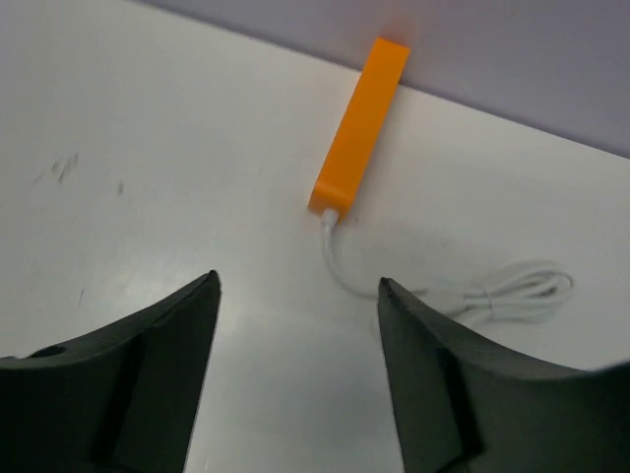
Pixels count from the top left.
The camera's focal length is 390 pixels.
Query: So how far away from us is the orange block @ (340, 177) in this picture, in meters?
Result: The orange block @ (340, 177) appears at a camera distance of 0.297 m.
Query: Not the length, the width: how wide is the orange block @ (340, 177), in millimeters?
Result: The true width of the orange block @ (340, 177) is 31 mm.
